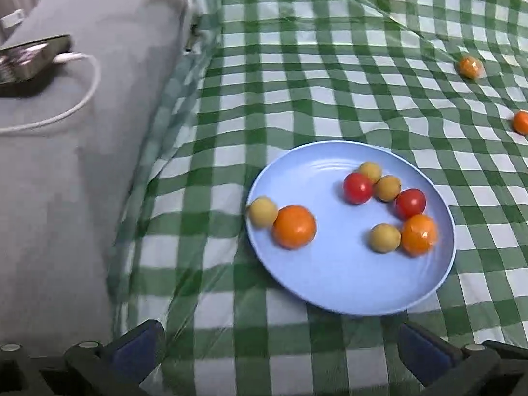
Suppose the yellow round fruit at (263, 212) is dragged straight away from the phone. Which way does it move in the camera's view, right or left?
Right.
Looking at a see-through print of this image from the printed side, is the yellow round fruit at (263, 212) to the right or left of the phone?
Right.
